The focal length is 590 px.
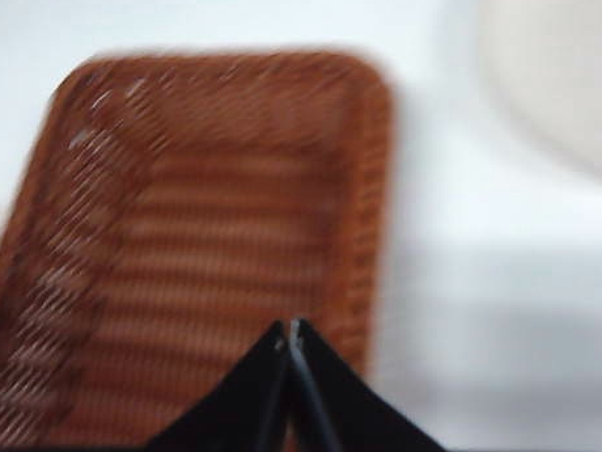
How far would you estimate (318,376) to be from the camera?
0.101 meters

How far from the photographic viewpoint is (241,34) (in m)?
0.416

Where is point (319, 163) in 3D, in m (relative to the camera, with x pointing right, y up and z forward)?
(0.012, 0.038, 0.358)

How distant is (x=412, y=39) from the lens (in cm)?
37.9

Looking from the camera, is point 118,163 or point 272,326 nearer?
point 272,326

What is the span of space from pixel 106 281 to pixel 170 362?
67 millimetres

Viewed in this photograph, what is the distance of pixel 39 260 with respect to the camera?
0.317 meters

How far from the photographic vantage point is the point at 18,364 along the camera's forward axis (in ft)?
0.983

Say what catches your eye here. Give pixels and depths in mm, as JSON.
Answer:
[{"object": "basket", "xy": [190, 265], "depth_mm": 348}, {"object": "white plate", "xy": [594, 47], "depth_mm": 337}]

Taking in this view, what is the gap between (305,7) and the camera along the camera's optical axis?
412 mm

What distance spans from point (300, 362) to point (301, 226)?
0.777 ft

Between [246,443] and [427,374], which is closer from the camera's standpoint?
[246,443]

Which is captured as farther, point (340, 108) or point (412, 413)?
point (340, 108)

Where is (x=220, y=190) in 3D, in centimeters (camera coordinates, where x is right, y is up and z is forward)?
(-5.0, 2.2, 36.6)

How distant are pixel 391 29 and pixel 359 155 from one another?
133 mm

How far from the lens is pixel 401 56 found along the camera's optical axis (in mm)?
376

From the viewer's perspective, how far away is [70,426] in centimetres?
31.6

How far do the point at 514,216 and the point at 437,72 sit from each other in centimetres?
10.6
